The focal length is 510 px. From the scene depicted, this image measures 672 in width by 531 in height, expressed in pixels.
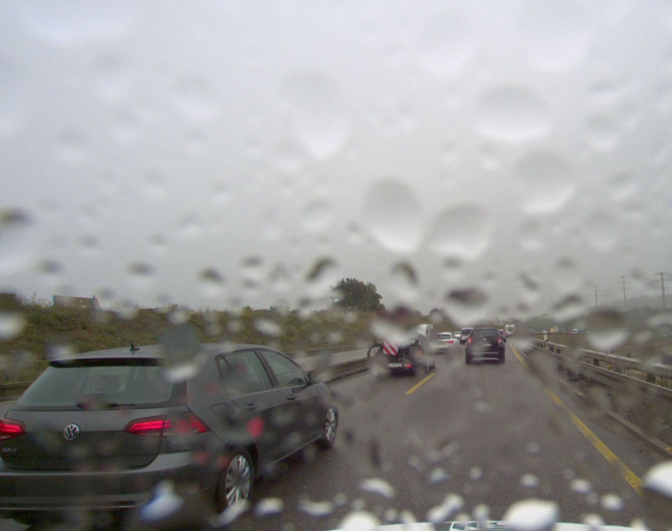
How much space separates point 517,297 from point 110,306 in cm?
2724

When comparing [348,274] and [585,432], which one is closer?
[585,432]

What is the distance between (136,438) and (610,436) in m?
5.74

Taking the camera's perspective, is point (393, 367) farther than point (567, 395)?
Yes

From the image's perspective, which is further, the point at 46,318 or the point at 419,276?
the point at 46,318

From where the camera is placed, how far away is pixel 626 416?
705cm

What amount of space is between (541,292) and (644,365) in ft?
39.5

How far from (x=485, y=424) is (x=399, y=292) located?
9.11 meters

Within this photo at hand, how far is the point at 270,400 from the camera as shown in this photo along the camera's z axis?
5221 millimetres

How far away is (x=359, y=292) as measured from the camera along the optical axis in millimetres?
16862

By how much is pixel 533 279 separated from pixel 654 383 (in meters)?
12.5

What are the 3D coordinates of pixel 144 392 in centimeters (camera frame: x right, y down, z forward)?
(-112, 79, 353)

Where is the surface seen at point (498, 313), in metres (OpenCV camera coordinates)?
(7.11, 1.95, 21.38)

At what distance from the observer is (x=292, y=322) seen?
2419 inches

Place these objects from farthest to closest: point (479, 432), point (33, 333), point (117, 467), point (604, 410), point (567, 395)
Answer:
point (33, 333), point (567, 395), point (604, 410), point (479, 432), point (117, 467)

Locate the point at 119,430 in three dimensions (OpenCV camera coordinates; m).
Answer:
(-1.31, 1.06, 3.66)

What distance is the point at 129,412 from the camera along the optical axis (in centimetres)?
368

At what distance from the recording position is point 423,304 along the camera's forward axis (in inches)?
651

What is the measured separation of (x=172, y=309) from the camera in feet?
146

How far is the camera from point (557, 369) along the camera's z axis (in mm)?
16544

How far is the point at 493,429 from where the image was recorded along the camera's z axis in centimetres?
728

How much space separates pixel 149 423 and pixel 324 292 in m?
13.1

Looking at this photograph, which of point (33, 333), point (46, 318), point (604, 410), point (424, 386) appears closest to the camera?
point (604, 410)
